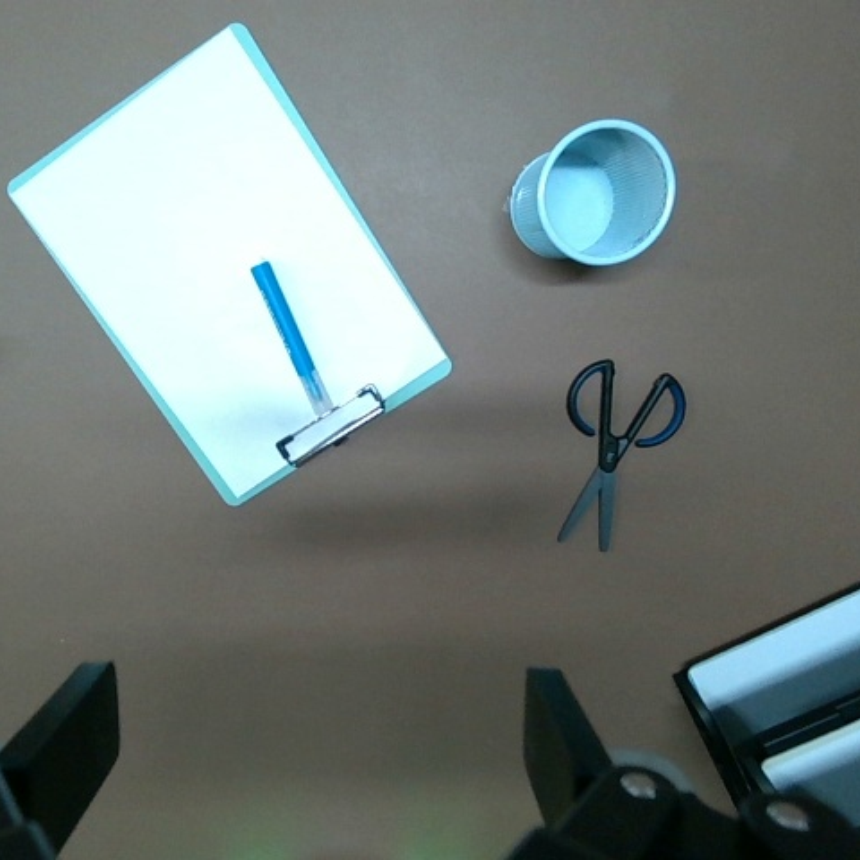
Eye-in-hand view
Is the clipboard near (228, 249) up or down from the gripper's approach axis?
To aim directly at the clipboard near (228, 249), the end effector must shift, in its own frame, up.
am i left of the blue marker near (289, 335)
No
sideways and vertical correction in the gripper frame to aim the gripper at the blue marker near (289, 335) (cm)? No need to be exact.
It's 5 cm left and 9 cm up in the gripper's frame.
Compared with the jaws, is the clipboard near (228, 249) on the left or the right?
Pretty sure it's left.
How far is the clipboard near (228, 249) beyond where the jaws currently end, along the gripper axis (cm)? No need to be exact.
Roughly 40 cm ahead of the tips.
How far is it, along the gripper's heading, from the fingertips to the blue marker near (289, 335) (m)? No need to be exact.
Still 0.39 m.
